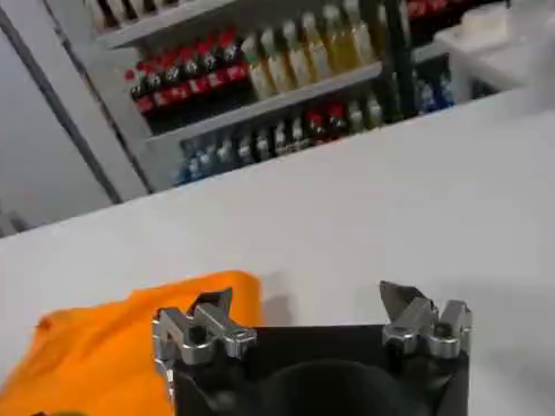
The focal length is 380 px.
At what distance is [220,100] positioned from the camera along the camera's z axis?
4.446 ft

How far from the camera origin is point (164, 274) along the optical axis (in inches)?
18.13

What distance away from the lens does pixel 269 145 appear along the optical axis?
1415mm

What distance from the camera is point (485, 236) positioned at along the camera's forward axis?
0.32 meters

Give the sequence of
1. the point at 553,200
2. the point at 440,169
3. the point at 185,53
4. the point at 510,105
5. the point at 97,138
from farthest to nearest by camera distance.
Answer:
the point at 97,138
the point at 185,53
the point at 510,105
the point at 440,169
the point at 553,200

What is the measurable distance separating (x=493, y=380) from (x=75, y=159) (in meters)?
2.34

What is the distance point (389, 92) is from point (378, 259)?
3.270ft

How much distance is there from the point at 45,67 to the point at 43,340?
196.2 cm

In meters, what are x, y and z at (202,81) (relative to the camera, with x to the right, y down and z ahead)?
(-0.254, -0.432, 1.307)

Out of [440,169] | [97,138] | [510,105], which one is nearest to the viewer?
[440,169]

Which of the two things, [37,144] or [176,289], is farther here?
[37,144]

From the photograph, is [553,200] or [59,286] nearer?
[553,200]

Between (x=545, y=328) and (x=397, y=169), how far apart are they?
275mm

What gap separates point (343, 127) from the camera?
1.33m

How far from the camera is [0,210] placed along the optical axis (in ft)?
3.88

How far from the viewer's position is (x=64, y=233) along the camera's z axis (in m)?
0.70

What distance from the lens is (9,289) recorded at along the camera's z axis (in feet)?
1.90

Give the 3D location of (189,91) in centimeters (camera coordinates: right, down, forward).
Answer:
(-30.4, -40.6, 132.6)

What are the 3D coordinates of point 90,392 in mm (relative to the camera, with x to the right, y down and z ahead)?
(-153, 152, 311)

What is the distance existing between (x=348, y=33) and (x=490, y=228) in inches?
41.20

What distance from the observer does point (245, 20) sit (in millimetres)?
1474

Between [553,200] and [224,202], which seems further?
[224,202]

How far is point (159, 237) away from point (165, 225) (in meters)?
0.03
